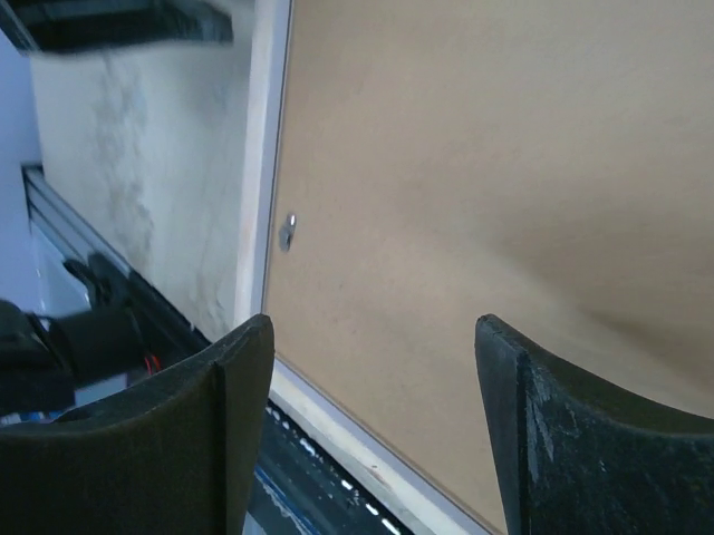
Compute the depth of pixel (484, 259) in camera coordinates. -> 0.185 metres.
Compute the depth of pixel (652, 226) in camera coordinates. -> 0.144 metres.
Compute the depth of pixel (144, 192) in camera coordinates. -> 0.383 metres.
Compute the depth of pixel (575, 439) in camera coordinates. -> 0.073 metres.
